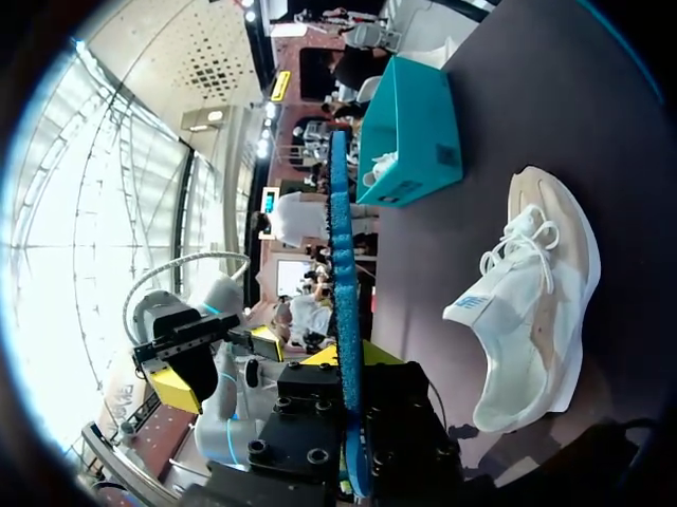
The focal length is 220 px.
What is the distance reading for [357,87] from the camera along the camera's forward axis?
1550 mm

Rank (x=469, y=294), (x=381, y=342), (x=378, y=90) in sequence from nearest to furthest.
(x=469, y=294) → (x=378, y=90) → (x=381, y=342)

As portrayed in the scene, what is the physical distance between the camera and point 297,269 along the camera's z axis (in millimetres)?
6782

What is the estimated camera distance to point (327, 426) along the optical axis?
51mm

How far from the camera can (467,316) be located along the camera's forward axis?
137 mm

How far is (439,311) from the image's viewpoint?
45.3 cm

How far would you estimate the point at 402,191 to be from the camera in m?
0.52

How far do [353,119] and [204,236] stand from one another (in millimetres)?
5336

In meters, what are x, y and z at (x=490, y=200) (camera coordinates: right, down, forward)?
(0.221, -0.097, 0.303)

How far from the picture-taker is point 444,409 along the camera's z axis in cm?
36.7

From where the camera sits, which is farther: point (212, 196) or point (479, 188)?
point (212, 196)

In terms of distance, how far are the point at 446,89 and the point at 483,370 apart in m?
0.57

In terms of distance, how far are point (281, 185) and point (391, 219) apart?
21.431 feet

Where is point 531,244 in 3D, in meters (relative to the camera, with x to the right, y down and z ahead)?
(0.151, -0.013, 0.145)

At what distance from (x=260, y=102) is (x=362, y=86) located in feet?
17.75

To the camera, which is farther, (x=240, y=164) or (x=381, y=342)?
(x=240, y=164)

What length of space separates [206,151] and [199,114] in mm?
1300

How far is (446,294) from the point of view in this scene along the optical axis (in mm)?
428

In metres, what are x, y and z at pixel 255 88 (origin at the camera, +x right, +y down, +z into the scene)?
(-2.815, -4.919, 4.490)

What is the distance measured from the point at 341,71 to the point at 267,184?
5.73 metres

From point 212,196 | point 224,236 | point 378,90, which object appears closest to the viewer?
point 378,90

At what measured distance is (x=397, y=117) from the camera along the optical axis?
340mm
